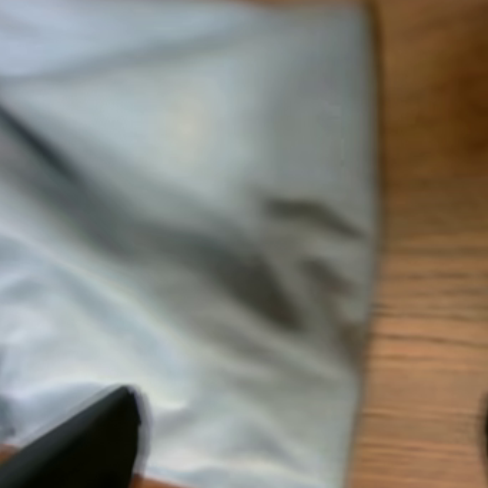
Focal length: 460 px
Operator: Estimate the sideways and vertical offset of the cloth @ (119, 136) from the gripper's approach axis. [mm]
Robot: Left by 64 millimetres, up by 40 millimetres
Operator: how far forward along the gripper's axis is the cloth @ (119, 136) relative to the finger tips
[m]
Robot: Around 0.08 metres
